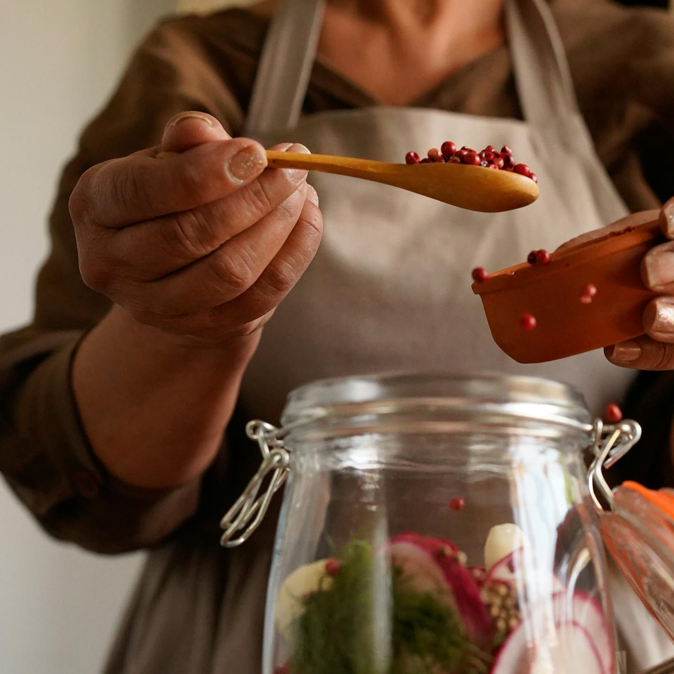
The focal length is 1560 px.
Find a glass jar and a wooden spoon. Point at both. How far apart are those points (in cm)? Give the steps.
Glass jar: pixel (474, 640), depth ≈ 47.8 cm
Wooden spoon: pixel (426, 178), depth ≈ 54.0 cm
Difference across the image ≈ 15.7 cm
Depth difference = 54.0 - 47.8 = 6.2 cm
Distance = sqrt(difference across the image^2 + depth difference^2) = sqrt(15.7^2 + 6.2^2) = 16.9 cm
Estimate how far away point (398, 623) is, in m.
0.479
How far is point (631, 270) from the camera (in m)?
0.515
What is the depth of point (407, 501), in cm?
51.3
